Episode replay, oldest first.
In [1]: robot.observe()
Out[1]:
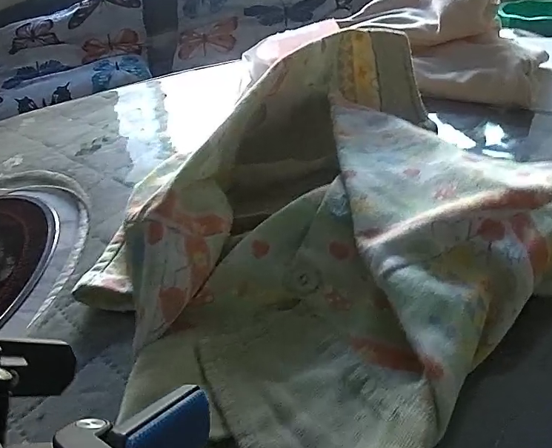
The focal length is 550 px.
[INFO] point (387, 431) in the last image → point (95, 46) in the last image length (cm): 185.4
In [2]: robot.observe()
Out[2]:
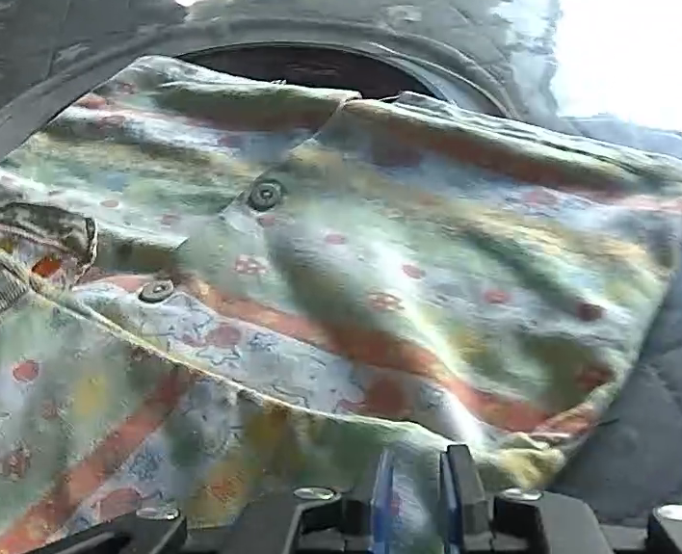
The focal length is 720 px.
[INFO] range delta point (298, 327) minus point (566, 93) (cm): -12.7
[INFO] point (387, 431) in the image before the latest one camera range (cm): 17.6
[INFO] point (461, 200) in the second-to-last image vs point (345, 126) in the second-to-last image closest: point (461, 200) in the second-to-last image
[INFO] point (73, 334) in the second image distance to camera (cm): 23.3
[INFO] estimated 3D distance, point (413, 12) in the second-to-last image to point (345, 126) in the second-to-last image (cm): 27.5
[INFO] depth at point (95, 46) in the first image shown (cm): 176.4
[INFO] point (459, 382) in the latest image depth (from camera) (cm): 21.7
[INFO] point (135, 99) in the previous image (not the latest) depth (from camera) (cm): 58.4
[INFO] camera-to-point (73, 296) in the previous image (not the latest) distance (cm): 28.6
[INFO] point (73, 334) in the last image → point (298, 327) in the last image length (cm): 7.8
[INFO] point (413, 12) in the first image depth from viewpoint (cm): 52.1
